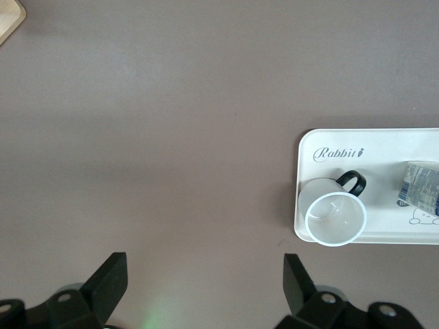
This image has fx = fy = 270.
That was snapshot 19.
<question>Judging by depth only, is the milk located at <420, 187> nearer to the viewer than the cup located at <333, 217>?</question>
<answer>Yes</answer>
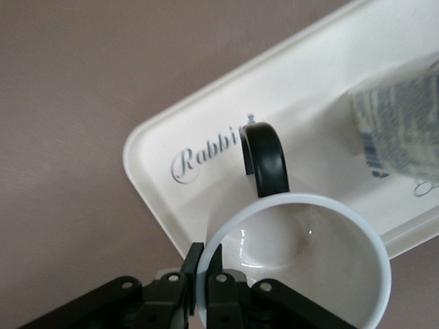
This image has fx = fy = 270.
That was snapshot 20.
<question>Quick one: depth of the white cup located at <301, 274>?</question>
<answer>19.1 centimeters</answer>
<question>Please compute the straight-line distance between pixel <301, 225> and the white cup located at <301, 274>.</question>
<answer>3.5 centimeters</answer>
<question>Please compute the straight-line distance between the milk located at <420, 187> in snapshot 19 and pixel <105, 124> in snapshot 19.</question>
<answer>55.1 centimeters</answer>
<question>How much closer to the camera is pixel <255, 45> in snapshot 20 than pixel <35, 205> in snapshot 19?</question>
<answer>34.5 centimeters</answer>
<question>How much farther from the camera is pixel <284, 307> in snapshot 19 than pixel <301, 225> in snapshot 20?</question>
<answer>37.0 centimeters</answer>
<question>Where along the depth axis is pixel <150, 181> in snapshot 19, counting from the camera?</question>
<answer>52.2 centimeters</answer>
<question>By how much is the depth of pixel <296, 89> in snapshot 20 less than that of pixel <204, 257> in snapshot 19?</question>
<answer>33.6 centimeters</answer>
